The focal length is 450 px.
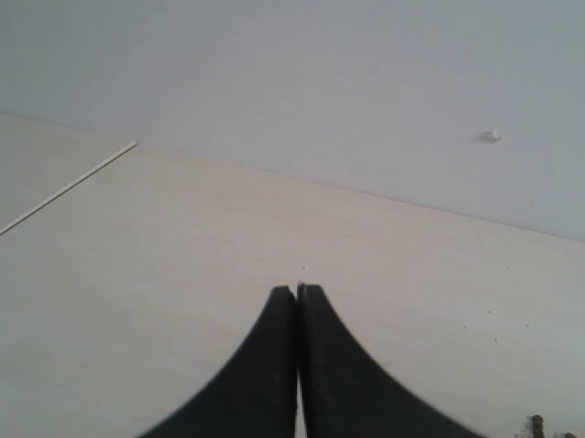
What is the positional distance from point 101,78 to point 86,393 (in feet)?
1.59

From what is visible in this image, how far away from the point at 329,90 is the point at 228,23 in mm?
160

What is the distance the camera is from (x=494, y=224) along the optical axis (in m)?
0.67

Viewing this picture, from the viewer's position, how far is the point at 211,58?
2.038 feet

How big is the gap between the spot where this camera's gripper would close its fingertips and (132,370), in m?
0.28

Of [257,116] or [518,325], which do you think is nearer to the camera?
[518,325]

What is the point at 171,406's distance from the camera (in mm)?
327

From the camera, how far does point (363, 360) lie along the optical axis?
0.08m

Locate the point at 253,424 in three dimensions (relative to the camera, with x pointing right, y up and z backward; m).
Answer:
(-0.005, -0.030, -0.061)

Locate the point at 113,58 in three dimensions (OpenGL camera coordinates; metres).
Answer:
(-0.253, 0.200, -0.648)

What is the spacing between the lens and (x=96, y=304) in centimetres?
40.4

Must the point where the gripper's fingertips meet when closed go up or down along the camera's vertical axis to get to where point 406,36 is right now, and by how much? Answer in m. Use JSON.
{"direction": "up", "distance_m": 0.234}

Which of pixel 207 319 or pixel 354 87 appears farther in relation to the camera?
pixel 354 87

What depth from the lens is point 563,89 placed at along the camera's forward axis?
564mm

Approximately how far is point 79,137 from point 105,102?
0.238 ft

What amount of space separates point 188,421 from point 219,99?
0.62 meters

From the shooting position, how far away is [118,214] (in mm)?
536

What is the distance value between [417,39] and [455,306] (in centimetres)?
32.3

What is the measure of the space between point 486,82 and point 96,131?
1.896ft

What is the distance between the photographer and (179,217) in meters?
0.55

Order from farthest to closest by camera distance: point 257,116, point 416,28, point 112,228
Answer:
1. point 257,116
2. point 416,28
3. point 112,228

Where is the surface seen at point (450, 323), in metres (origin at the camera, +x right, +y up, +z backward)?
(0.160, -0.126, -0.456)

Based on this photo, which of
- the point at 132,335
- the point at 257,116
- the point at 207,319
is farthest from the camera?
the point at 257,116

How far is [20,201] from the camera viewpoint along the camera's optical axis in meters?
0.53

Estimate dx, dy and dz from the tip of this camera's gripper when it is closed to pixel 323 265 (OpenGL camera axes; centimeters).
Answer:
(3.5, -4.3, -39.0)

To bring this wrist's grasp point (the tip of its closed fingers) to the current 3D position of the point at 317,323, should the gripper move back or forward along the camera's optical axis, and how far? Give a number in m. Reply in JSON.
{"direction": "back", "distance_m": 0.026}

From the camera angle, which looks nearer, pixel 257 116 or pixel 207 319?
pixel 207 319
